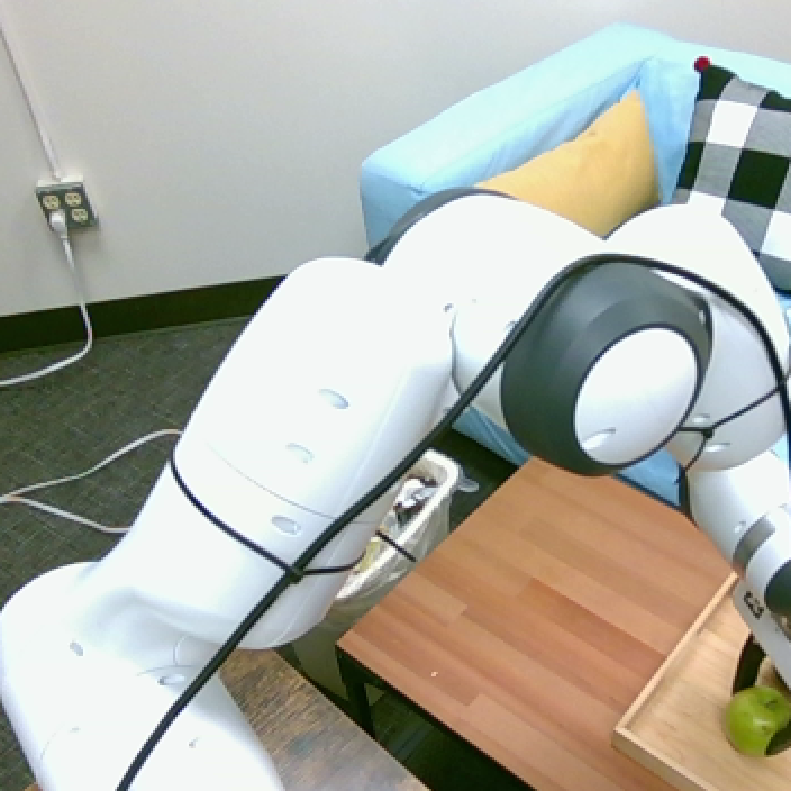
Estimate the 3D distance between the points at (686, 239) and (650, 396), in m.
0.13
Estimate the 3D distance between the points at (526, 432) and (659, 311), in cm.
8.1
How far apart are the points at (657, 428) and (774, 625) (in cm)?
55.4
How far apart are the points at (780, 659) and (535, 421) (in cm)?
59.1
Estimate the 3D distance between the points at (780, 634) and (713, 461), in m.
0.38
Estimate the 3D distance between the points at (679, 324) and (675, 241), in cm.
10.2
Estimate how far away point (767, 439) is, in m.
0.56
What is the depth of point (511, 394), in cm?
41.6
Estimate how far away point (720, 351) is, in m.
0.50
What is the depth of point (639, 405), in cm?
40.3
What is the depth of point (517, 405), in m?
0.41
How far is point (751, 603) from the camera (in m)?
0.93
